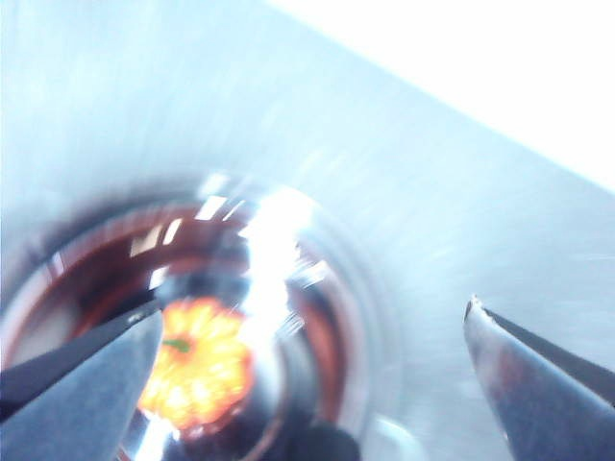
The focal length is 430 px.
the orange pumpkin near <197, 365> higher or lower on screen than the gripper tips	lower
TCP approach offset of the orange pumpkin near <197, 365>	10.7 cm
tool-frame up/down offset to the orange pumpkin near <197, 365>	10.5 cm down
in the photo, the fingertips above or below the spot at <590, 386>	above
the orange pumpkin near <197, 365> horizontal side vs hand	left
